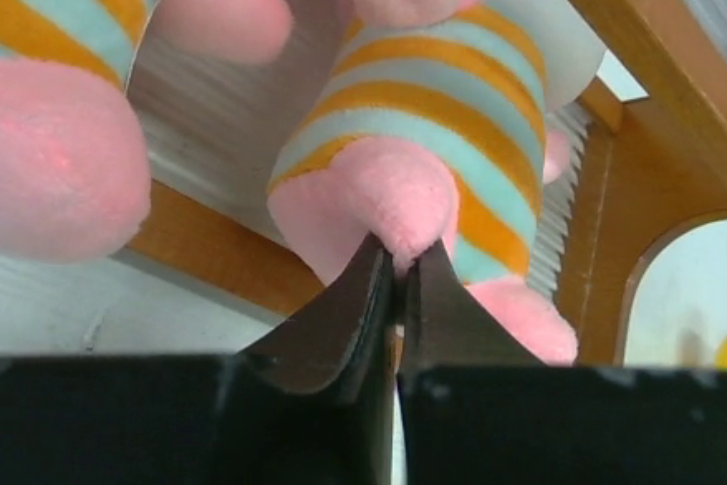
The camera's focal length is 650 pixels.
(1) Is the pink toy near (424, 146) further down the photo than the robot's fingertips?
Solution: no
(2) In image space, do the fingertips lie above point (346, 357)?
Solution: yes
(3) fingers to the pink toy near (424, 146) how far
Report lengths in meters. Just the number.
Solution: 0.021
